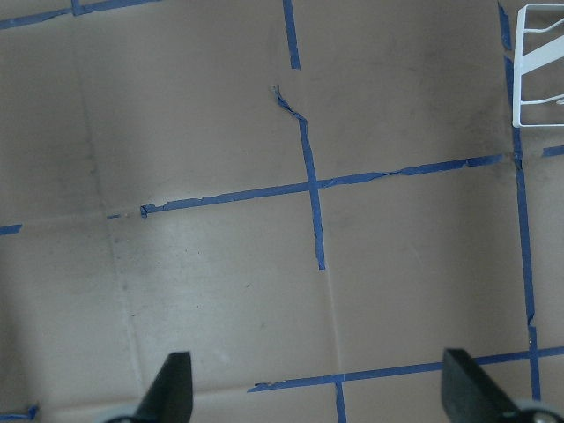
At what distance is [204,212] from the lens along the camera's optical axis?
486 mm

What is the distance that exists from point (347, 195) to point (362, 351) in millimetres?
192

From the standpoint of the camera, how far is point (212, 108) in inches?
18.68

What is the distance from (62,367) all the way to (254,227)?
30.2cm

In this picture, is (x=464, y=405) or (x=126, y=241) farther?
(x=126, y=241)

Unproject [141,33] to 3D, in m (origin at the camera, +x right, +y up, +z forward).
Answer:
(-0.168, 0.203, 0.468)

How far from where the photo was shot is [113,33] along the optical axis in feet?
1.539

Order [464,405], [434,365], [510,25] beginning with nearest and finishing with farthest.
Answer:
[464,405] → [510,25] → [434,365]

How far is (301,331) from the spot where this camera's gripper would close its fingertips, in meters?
0.349

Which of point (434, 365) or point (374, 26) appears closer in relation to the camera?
point (374, 26)

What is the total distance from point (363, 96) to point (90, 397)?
19.71 inches

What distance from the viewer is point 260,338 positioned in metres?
0.499

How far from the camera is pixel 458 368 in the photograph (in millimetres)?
131

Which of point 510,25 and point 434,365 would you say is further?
point 434,365

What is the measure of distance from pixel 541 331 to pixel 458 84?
311mm

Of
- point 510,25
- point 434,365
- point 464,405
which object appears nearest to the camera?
point 464,405

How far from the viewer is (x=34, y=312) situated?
505 millimetres

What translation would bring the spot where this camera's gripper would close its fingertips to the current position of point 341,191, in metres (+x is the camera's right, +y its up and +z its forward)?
(0.053, 0.080, 0.320)

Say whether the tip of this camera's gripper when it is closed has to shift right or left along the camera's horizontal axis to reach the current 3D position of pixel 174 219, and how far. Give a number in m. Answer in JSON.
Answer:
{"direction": "left", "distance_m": 0.145}

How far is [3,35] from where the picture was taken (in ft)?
1.552

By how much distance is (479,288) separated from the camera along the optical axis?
485 millimetres

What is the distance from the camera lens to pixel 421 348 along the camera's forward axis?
0.494 metres

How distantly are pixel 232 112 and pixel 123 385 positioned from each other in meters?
0.365

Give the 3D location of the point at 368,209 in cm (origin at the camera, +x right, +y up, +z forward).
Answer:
(9.6, 0.0, 48.0)

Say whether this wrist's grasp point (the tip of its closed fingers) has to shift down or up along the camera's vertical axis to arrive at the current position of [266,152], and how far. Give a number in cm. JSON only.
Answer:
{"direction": "up", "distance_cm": 12.6}

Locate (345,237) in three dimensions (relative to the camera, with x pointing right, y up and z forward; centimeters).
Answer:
(6.9, -3.4, 48.4)

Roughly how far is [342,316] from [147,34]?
403mm
